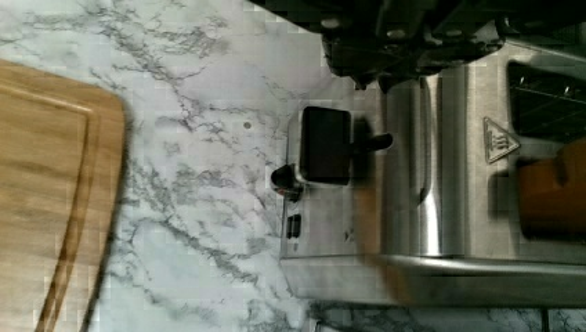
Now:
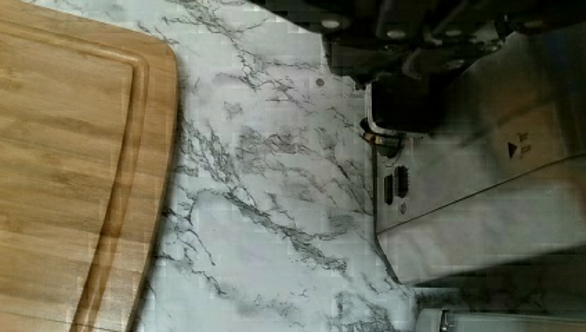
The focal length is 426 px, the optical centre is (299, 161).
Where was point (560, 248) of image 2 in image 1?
[367, 302]
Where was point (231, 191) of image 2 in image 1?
[167, 219]
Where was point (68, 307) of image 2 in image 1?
[32, 317]
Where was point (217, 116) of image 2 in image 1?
[158, 155]
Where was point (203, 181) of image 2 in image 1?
[144, 211]
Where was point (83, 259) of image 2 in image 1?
[45, 280]
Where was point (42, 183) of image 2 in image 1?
[9, 217]
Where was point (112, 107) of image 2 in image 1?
[68, 152]
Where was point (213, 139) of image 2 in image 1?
[153, 174]
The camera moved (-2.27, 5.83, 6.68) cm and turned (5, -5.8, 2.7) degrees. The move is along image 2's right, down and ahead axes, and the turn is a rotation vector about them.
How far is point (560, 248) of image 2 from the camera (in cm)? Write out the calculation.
In image 1: (367, 302)
Lens distortion: small
Without the rotation = (367, 302) rotated by (-5, 5.8, -2.7) degrees = (423, 344)
Parallax in x = 423 − 560 = -137 px
Pixels from centre = 423 − 299 = 124 px
Depth = (focal length × move right − pixels from centre × move ahead) ÷ parallax = (426 × (-2.27) − 124 × 6.68) ÷ (-137) = (-967.02 − 828.32) ÷ (-137) = -1795.34 ÷ (-137) = 13.1 cm
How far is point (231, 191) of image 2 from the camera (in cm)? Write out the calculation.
In image 1: (167, 219)
Lens distortion: small
Without the rotation = (167, 219) rotated by (-5, 5.8, -2.7) degrees = (215, 261)
Parallax in y = 261 − 191 = 70 px
Pixels from centre = 261 − 161 = 100 px
Depth = (focal length × move down − pixels from centre × move ahead) ÷ parallax = (426 × 5.83 − 100 × 6.68) ÷ 70 = (2483.58 − 668) ÷ 70 = 1815.58 ÷ 70 = 25.9 cm
